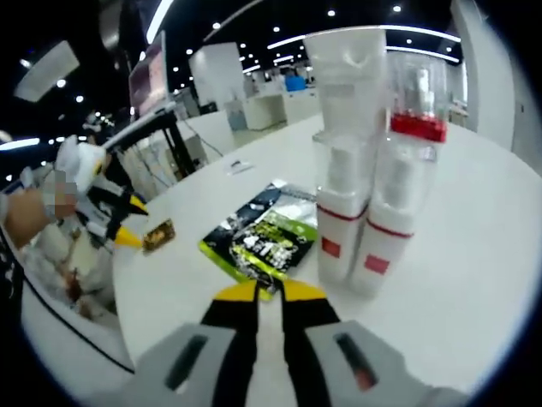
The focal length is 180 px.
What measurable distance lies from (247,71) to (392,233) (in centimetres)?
528.0

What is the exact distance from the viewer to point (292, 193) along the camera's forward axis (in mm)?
259

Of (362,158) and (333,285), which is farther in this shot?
(333,285)

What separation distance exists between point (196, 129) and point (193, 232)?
1883 mm

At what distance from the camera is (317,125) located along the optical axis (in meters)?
0.541

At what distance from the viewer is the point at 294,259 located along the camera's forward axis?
17.0 centimetres

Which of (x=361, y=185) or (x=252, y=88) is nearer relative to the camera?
(x=361, y=185)

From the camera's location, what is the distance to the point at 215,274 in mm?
176

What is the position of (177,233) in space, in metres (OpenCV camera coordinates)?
(-0.141, 0.046, 0.243)

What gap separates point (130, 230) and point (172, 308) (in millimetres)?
233

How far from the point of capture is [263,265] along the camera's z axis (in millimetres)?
172

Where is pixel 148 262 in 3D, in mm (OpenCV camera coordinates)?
(-176, 85, 204)

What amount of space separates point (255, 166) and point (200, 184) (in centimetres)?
12.3

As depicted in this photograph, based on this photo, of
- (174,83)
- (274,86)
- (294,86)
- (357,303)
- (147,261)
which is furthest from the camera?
(174,83)

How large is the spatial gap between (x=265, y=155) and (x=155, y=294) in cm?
35.2

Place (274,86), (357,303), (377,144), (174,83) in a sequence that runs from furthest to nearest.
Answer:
1. (174,83)
2. (274,86)
3. (357,303)
4. (377,144)

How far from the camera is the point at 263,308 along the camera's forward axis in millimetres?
137

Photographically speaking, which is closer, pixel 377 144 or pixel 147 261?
pixel 377 144

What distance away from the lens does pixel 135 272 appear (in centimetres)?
19.1

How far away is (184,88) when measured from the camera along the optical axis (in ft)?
11.017

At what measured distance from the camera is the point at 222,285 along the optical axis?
16.3cm

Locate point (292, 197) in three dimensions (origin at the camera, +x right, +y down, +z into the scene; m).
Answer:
(0.030, -0.008, 0.249)

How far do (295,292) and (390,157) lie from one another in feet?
0.278
